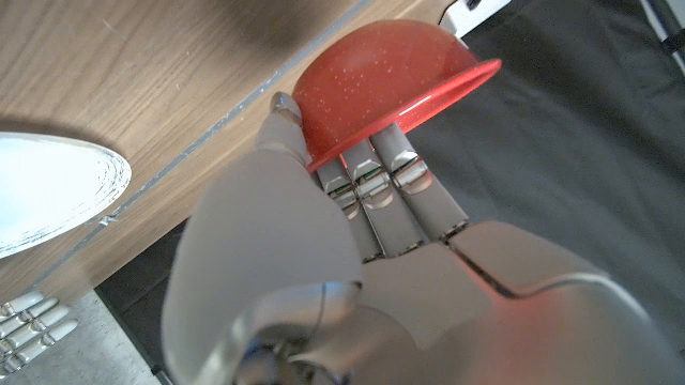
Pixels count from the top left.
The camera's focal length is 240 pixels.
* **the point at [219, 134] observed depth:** 36.2 cm
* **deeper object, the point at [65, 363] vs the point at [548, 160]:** The point at [65, 363]
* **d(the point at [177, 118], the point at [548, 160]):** 67.0 cm
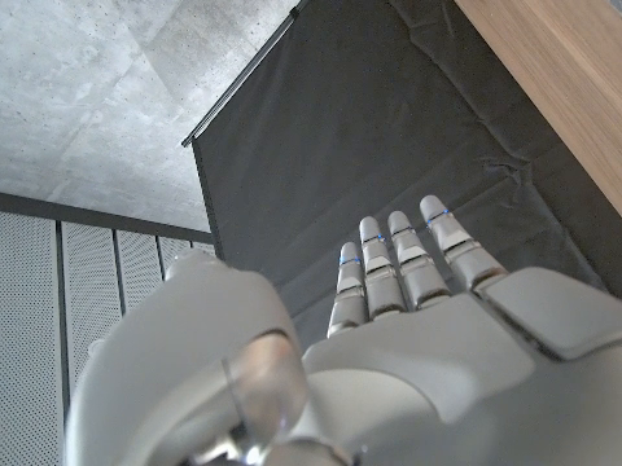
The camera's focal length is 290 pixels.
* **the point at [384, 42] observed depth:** 70.4 cm
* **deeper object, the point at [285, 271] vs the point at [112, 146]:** The point at [112, 146]
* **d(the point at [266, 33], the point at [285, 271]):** 75.2 cm
